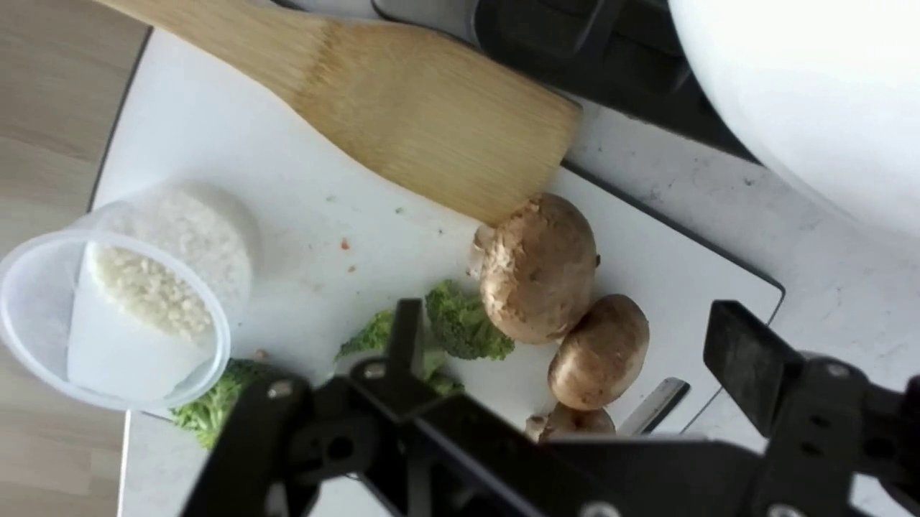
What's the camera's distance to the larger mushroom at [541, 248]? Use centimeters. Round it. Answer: ~19 centimeters
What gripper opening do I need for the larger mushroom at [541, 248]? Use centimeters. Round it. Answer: ~4 centimeters
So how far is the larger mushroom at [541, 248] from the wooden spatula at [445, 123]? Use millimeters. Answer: ~60 millimeters
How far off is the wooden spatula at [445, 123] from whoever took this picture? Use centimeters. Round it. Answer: ~20 centimeters
